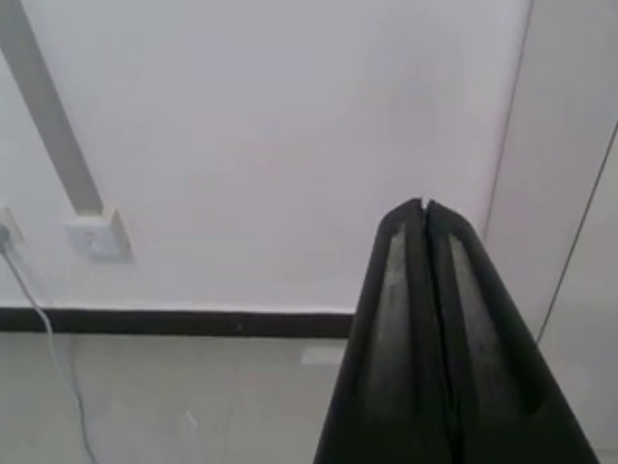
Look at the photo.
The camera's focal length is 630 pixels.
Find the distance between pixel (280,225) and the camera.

78.5 cm.

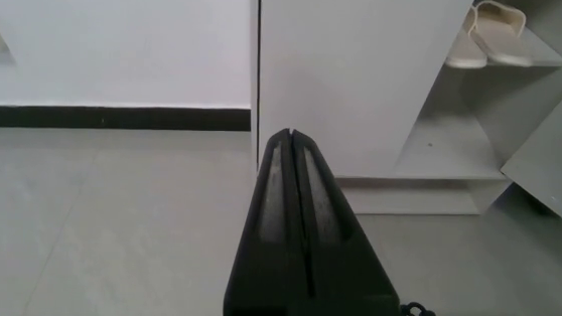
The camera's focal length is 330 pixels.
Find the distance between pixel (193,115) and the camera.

68.5 cm.

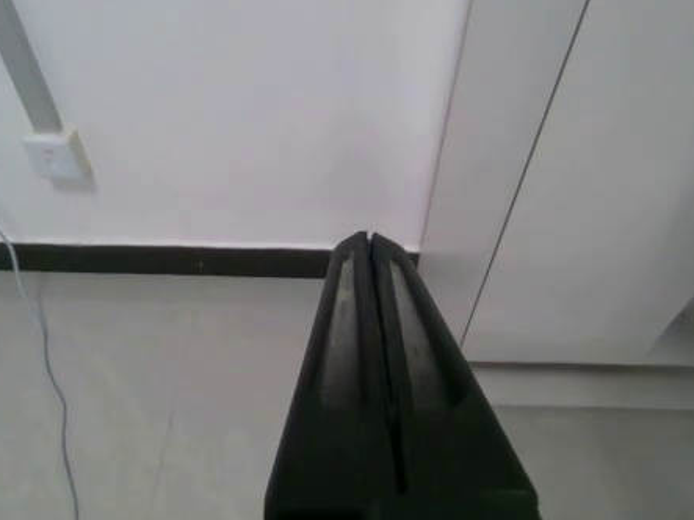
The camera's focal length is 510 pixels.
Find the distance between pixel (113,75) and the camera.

56.2 cm.

